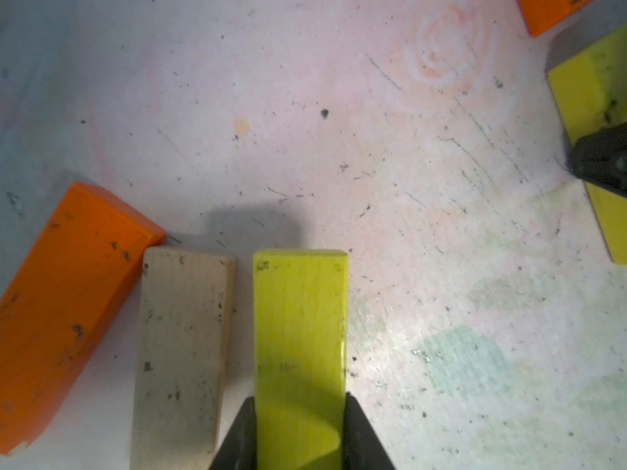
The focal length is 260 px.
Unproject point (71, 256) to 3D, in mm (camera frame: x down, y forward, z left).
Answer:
(6, 79, 77)

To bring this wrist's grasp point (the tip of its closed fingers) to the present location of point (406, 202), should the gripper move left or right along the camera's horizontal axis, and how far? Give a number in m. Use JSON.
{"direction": "right", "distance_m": 0.042}

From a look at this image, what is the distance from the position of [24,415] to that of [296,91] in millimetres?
140

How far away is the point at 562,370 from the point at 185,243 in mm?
179

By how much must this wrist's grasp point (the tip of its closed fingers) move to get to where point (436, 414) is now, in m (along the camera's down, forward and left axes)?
(0.021, 0.027, -0.061)

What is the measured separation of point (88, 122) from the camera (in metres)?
0.089

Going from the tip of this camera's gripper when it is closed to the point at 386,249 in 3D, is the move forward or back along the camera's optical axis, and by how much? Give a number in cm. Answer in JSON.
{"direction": "forward", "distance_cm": 1.8}

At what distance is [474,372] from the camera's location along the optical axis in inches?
4.75

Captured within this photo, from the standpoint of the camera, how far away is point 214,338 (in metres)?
0.087

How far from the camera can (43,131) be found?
8.7 cm

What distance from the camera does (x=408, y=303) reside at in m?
0.113

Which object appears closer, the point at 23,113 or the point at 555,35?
the point at 23,113

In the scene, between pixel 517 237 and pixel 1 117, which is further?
pixel 517 237

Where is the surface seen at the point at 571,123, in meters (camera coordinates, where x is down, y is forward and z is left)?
(-0.042, 0.116, -0.104)

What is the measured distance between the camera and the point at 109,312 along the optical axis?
86 millimetres

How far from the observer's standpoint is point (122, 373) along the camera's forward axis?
0.313 ft

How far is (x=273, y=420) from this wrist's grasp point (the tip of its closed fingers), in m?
0.021

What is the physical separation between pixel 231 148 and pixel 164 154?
24 millimetres

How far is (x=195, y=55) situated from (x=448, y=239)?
11.7 centimetres

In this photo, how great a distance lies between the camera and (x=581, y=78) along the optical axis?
0.351 ft

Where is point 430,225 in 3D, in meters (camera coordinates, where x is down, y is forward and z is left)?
(-0.003, 0.112, -0.048)

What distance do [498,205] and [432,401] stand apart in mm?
85

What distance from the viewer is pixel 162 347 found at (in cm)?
8.4

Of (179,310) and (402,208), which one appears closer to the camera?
(179,310)

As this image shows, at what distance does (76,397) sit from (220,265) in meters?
0.078
